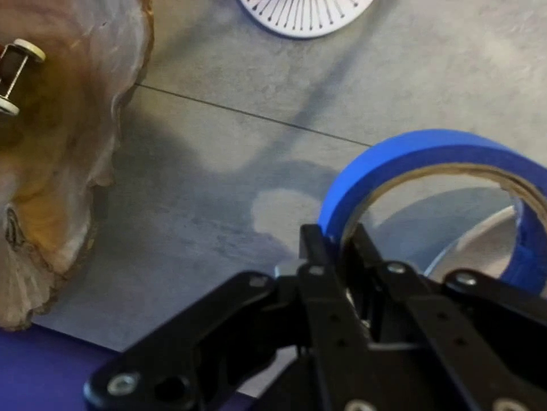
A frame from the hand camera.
The spot at pixel <45, 39> lies at a distance from the blue tape at <428, 146> of about 28 centimeters.
The estimated depth of the wavy-edged wooden tray at <54, 189> from the camera is 30 centimeters.
The wavy-edged wooden tray at <54, 189> lies at a distance from the spot at pixel <138, 224> of about 7 centimeters.
The estimated depth of the blue tape at <428, 146> from the camera is 14 centimeters.
